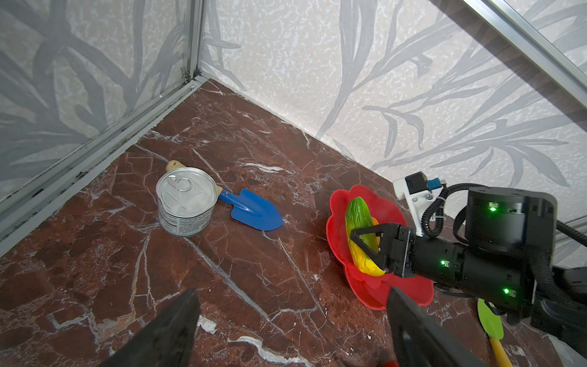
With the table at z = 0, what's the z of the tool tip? around 23.1cm
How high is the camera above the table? around 32.6cm
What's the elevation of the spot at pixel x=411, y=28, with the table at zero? around 29.9cm
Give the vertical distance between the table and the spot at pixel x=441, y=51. around 29.9cm
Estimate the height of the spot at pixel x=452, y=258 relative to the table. around 17.8cm
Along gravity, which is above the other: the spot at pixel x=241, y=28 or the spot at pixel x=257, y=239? the spot at pixel x=241, y=28
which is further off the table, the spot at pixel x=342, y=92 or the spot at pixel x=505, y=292 the spot at pixel x=505, y=292
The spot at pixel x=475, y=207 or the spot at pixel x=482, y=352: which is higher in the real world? the spot at pixel x=475, y=207
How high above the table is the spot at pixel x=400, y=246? around 14.0cm
